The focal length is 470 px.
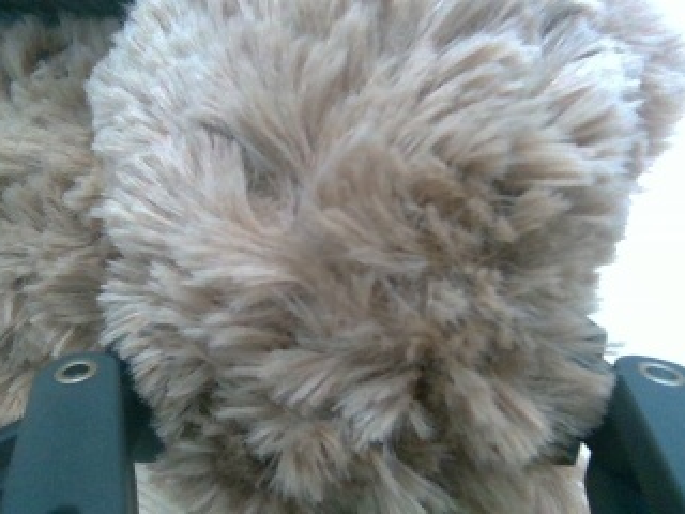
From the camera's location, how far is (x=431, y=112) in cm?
6.7

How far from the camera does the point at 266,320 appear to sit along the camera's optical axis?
66 mm

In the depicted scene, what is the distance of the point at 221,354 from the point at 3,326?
5.9cm

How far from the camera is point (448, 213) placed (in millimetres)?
67

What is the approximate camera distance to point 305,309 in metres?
0.066

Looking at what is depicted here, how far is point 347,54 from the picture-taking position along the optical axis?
0.070 m

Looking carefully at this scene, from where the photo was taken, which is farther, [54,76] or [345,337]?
[54,76]

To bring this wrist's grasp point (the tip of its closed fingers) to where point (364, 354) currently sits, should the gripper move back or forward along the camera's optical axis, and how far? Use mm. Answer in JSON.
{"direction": "back", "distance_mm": 47}

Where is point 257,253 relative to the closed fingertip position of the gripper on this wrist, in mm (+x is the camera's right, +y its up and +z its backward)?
(-10, 7, 46)

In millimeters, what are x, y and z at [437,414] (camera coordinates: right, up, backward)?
(13, -22, -68)

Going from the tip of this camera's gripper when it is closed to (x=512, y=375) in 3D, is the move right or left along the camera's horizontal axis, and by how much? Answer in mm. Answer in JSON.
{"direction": "right", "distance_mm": 26}

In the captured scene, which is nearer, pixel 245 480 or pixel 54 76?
pixel 245 480

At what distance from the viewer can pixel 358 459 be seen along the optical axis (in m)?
0.066

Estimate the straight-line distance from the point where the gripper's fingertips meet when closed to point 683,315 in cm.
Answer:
12.6

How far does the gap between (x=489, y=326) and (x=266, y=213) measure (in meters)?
0.036

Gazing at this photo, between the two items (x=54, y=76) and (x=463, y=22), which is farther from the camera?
(x=54, y=76)

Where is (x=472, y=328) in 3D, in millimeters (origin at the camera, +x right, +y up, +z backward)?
(18, -10, -66)

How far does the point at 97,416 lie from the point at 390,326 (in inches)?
1.64

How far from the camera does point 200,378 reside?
0.068 metres

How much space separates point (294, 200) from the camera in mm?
69

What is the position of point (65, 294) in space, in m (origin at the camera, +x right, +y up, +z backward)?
(-0.056, -0.008, -0.089)

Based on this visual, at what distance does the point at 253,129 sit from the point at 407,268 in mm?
31

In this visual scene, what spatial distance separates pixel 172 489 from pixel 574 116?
84 millimetres

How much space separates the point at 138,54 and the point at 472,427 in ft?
0.263

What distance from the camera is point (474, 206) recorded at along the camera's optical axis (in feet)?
0.217
